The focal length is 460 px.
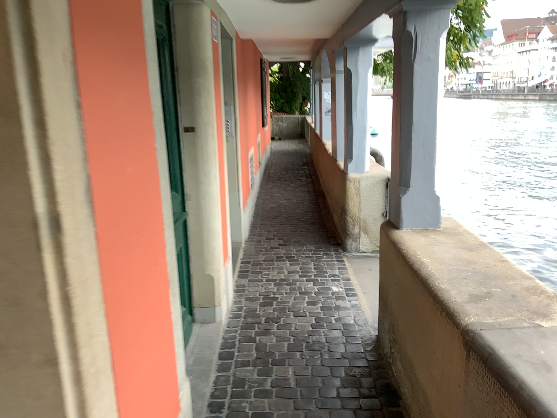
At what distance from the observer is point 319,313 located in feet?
10.4

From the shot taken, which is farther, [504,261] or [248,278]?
[248,278]

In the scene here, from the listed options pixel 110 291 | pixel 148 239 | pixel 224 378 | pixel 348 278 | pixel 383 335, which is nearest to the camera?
pixel 110 291

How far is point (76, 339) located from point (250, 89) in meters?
4.33

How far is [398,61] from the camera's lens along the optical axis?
7.82 feet

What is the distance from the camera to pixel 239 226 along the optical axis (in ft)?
15.2

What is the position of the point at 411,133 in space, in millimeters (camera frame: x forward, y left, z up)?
(2369, -704, 391)

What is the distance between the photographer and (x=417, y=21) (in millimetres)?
2270

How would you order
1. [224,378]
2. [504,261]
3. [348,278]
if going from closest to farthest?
[504,261] → [224,378] → [348,278]

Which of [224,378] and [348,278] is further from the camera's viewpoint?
[348,278]

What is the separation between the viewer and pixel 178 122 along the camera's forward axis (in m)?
2.44

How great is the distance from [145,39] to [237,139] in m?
2.90

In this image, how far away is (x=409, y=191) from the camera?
2.44 m

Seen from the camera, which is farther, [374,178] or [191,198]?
[374,178]

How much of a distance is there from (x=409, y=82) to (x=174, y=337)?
1.67 metres

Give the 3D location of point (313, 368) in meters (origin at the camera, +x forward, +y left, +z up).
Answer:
(2.51, -0.21, -0.86)

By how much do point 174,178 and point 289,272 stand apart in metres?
2.31

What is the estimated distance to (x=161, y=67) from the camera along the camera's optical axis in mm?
2246

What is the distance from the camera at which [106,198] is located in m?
1.03

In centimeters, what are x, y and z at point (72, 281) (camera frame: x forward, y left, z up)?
(88, 38, -14)

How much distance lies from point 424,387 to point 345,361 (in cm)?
76

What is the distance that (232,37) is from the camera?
408 cm

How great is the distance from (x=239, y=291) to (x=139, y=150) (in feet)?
7.93
